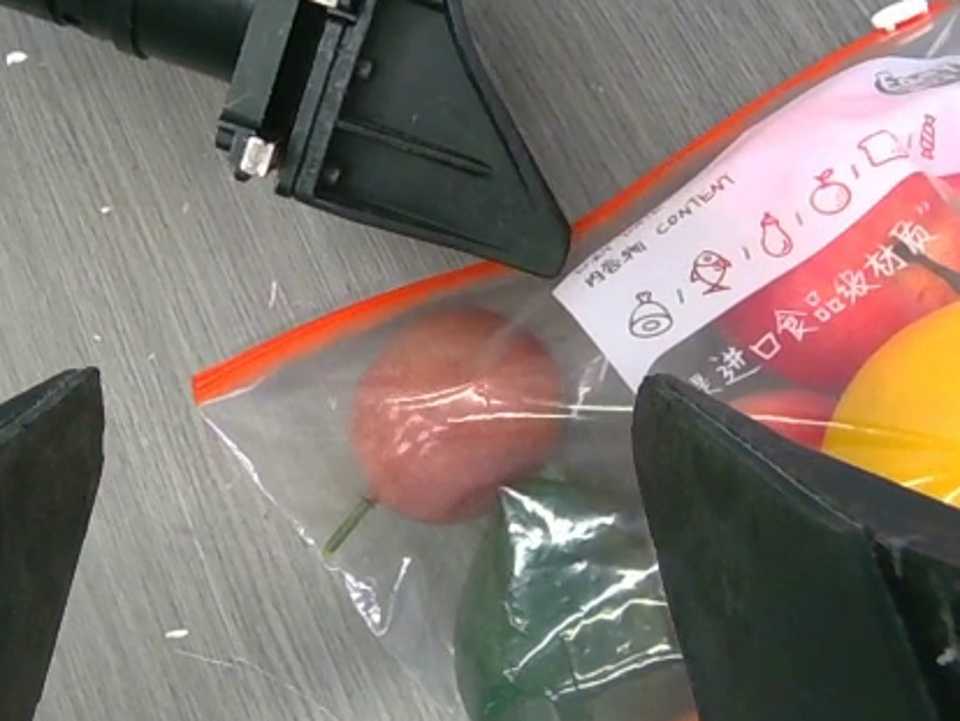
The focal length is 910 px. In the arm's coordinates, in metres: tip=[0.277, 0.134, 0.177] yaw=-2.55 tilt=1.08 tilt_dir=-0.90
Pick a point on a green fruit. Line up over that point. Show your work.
Green fruit: at (571, 685)
Going straight down, the gripper lands at: (429, 425)
Gap right in the picture ~ 0.035 m
Gap up in the picture ~ -0.066 m
Picture right, in the arm's axes = (cos(yaw), sin(yaw)) = (cos(-2.55), sin(-2.55)) = (-0.830, -0.558)
Picture up, in the arm's axes = (-sin(yaw), cos(yaw)) = (0.558, -0.830)
Move = gap right * picture right + gap up * picture up = 0.035 * (-0.830, -0.558) + (-0.066) * (0.558, -0.830) = (-0.066, 0.035) m
Target = tip + move = (0.277, 0.134) + (-0.066, 0.035) = (0.211, 0.169) m
Length of the move = sqrt((-0.066)**2 + 0.035**2) = 0.075 m
Lined up before moving (within 0.02 m)? 0.075 >= 0.02, so no
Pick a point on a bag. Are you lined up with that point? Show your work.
Bag: at (861, 239)
Going straight down, the gripper lands at: (429, 425)
Gap right in the picture ~ 0.107 m
Gap up in the picture ~ 0.040 m
Picture right, in the arm's axes = (cos(yaw), sin(yaw)) = (cos(-2.55), sin(-2.55)) = (-0.830, -0.558)
Picture up, in the arm's axes = (-sin(yaw), cos(yaw)) = (0.558, -0.830)
Move = gap right * picture right + gap up * picture up = 0.107 * (-0.830, -0.558) + 0.040 * (0.558, -0.830) = (-0.066, -0.093) m
Target = tip + move = (0.277, 0.134) + (-0.066, -0.093) = (0.211, 0.041) m
Length of the move = sqrt((-0.066)**2 + (-0.093)**2) = 0.114 m
Lined up (within 0.02 m)? 0.114 >= 0.02, so no
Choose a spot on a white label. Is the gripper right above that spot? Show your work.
White label: at (798, 179)
Going straight down, the gripper lands at: (429, 425)
Gap right in the picture ~ 0.095 m
Gap up in the picture ~ 0.057 m
Picture right, in the arm's axes = (cos(yaw), sin(yaw)) = (cos(-2.55), sin(-2.55)) = (-0.830, -0.558)
Picture up, in the arm's axes = (-sin(yaw), cos(yaw)) = (0.558, -0.830)
Move = gap right * picture right + gap up * picture up = 0.095 * (-0.830, -0.558) + 0.057 * (0.558, -0.830) = (-0.047, -0.100) m
Target = tip + move = (0.277, 0.134) + (-0.047, -0.100) = (0.230, 0.034) m
Length of the move = sqrt((-0.047)**2 + (-0.100)**2) = 0.110 m
Lined up (within 0.02 m)? 0.110 >= 0.02, so no
